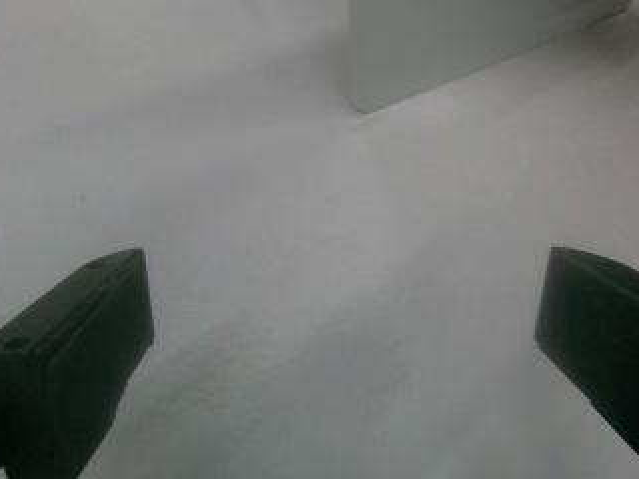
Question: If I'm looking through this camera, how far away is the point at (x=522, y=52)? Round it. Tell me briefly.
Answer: About 23 centimetres from the camera.

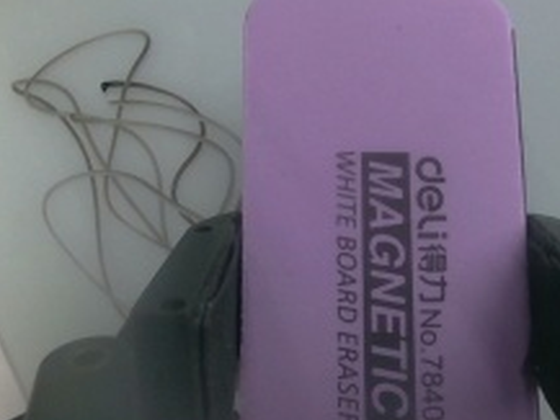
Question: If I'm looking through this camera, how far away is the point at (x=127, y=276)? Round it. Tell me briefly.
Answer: About 17 centimetres from the camera.

